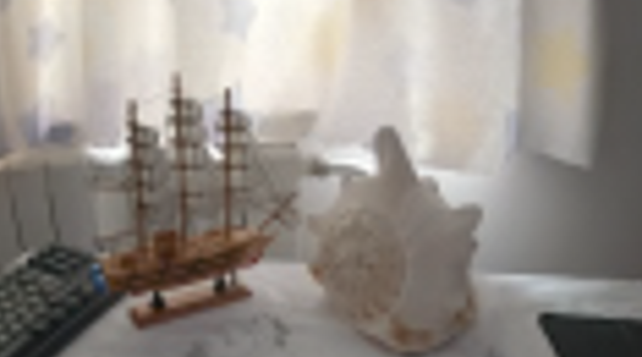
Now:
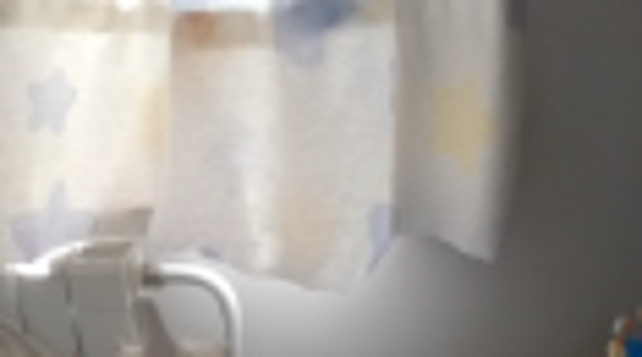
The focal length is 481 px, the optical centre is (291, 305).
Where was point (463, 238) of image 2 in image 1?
[565, 152]
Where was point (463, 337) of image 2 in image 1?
[561, 243]
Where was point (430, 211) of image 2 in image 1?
[539, 130]
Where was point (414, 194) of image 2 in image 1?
[527, 116]
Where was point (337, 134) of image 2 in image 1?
[486, 53]
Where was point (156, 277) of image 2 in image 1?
[323, 167]
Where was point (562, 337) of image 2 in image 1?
[637, 252]
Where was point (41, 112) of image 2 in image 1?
[231, 21]
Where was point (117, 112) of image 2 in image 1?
[290, 31]
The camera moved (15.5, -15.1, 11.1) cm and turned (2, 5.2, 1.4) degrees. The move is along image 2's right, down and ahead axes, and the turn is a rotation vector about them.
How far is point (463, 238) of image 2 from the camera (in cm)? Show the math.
In image 1: (565, 152)
Lens distortion: too large to triangulate
Estimated depth ≈ 59.4 cm
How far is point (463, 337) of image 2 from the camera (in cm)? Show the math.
In image 1: (561, 243)
Lens distortion: too large to triangulate
Estimated depth ≈ 73.8 cm
